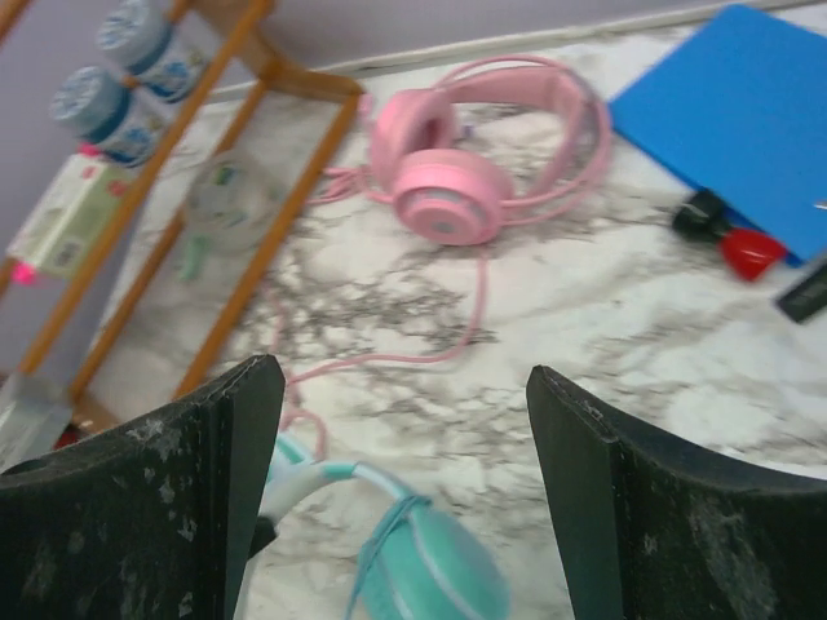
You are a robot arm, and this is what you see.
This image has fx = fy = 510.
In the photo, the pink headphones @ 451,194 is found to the right of the gripper.
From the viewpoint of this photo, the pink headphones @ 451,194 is 0.412 meters away.
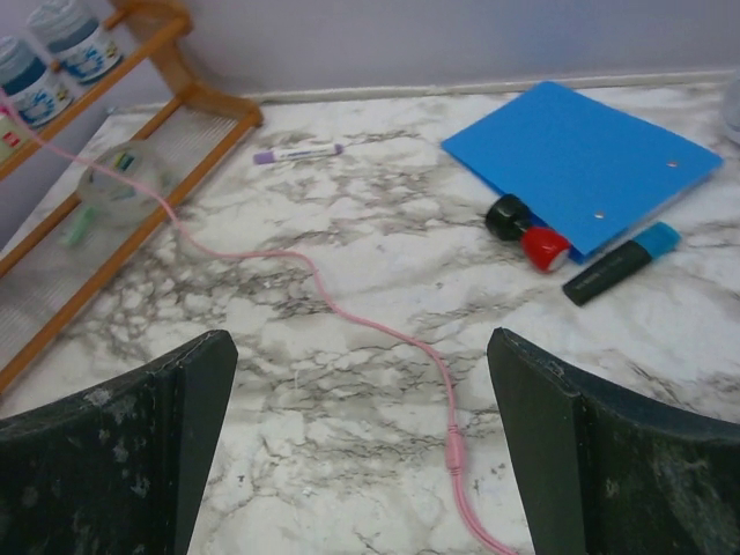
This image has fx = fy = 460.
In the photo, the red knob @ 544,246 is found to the right of the gripper.
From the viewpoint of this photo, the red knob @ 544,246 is 0.392 meters away.
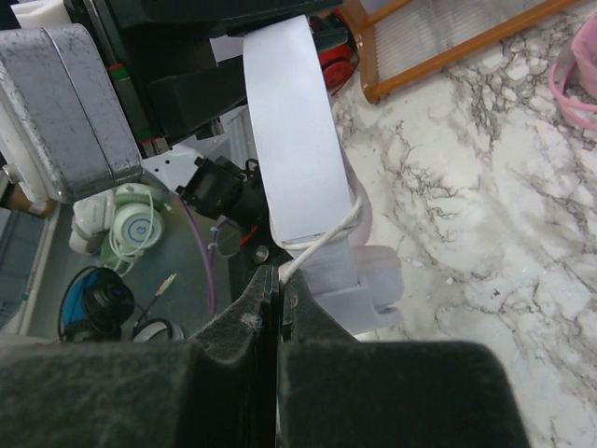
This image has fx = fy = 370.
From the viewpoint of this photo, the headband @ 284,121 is 0.140 meters away.
